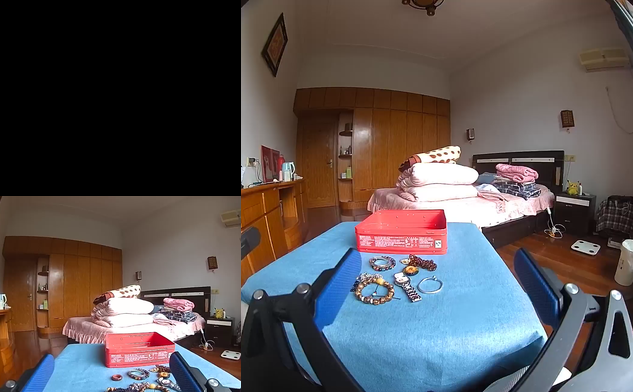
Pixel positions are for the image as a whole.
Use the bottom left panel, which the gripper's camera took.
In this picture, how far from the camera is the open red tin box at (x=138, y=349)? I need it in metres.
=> It's 0.434 m away.
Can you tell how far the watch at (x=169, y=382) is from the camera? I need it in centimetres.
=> That's 29.8 cm.
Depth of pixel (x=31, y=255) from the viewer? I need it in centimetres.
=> Close to 314.3 cm.
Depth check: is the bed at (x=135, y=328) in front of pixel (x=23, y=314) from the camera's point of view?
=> Yep
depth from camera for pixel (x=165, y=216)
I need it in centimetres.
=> Roughly 323.0 cm.
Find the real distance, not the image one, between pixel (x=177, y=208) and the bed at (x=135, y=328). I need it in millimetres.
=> Estimated: 3196 mm.
